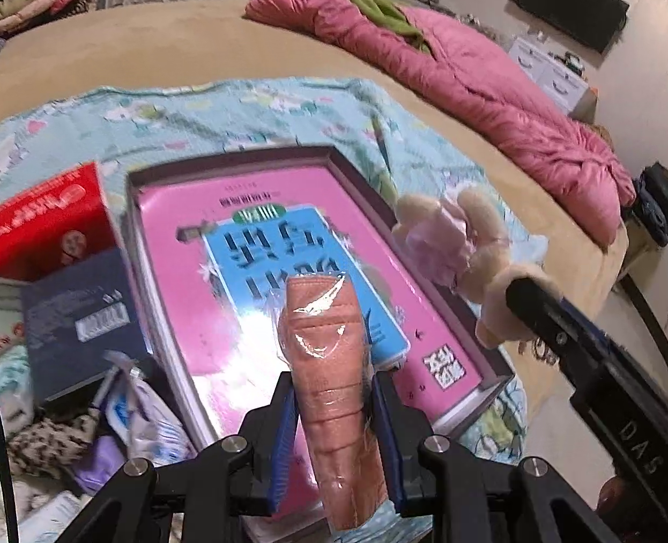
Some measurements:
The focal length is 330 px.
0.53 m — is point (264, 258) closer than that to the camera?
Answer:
Yep.
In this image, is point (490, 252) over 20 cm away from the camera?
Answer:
Nope.
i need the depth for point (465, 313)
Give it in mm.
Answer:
Depth: 261 mm.
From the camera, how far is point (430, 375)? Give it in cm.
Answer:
Depth: 24.0 cm.
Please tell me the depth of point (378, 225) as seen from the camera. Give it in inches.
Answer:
I'd estimate 12.7 in.
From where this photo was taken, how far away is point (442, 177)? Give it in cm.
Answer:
The camera is 43.1 cm from point (442, 177).
